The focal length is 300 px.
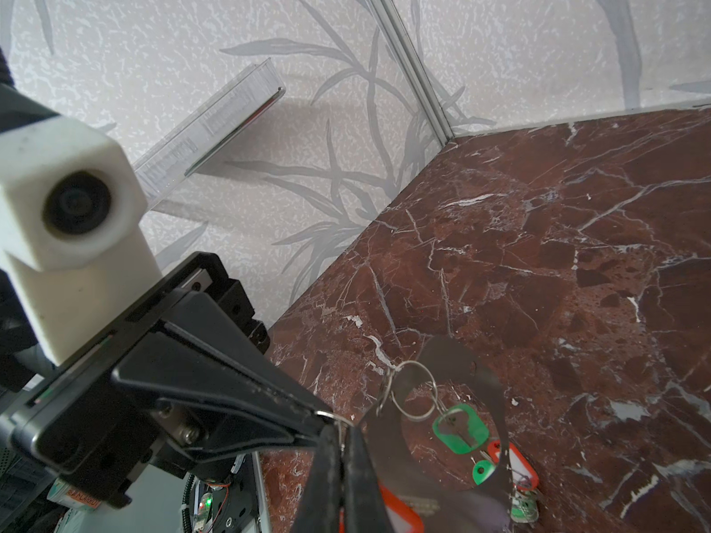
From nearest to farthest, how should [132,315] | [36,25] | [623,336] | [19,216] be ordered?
[19,216]
[132,315]
[623,336]
[36,25]

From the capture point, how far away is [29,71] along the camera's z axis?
47.1 centimetres

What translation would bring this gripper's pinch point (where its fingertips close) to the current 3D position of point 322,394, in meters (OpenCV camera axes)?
(-0.044, 0.128, 0.353)

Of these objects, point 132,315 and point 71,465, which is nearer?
point 71,465

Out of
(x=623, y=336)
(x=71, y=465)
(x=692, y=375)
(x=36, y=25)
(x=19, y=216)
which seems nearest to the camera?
(x=19, y=216)

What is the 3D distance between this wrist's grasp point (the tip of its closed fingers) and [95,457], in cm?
9.3

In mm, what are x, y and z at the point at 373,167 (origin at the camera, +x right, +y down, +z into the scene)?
(44, -237, 778)

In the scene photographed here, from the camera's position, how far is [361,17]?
2.204 feet

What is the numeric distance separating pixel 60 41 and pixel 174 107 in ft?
0.594

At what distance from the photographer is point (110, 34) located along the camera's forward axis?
504 millimetres

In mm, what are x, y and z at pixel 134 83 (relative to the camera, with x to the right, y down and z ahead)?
(-410, -319, 534)

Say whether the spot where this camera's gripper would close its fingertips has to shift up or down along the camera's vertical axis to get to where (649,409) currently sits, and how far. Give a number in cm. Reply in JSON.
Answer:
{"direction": "down", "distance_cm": 4.9}

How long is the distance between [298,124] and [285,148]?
5.8 centimetres

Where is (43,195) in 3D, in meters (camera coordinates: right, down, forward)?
(-0.078, -0.017, 0.071)

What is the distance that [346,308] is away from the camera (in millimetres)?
554

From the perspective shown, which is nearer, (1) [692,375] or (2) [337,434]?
(2) [337,434]

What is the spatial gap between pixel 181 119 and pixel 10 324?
1.838ft

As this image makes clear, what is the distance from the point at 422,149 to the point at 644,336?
2.153 feet

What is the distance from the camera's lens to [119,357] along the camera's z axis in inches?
4.23

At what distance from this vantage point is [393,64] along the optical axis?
729 mm

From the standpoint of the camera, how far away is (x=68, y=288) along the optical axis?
10.1 cm

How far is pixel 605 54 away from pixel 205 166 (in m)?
0.705

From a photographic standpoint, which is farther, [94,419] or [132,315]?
[132,315]

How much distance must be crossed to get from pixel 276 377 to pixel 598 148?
0.536 meters

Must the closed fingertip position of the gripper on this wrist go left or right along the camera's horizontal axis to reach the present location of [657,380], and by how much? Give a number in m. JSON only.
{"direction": "right", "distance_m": 0.239}

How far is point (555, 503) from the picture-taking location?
231 mm

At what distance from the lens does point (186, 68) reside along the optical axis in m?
0.562
